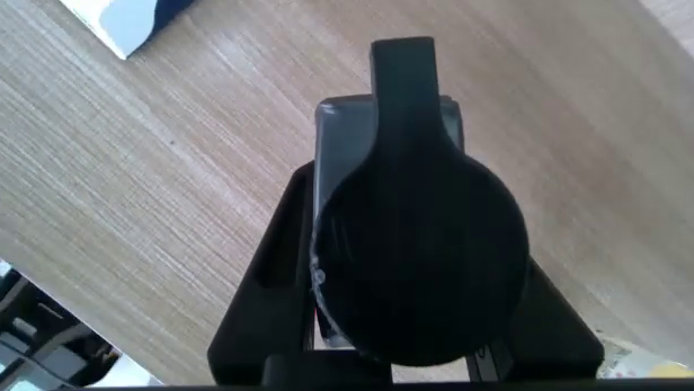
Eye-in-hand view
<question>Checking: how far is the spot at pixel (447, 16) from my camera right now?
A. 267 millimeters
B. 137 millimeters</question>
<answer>A</answer>
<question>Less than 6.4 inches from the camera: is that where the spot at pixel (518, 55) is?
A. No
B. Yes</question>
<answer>A</answer>
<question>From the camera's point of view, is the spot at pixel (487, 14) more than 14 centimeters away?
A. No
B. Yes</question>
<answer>B</answer>
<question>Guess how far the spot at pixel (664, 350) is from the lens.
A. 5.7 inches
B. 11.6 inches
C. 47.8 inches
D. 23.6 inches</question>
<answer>B</answer>
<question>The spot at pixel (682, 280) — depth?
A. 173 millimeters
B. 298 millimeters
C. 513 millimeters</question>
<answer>B</answer>
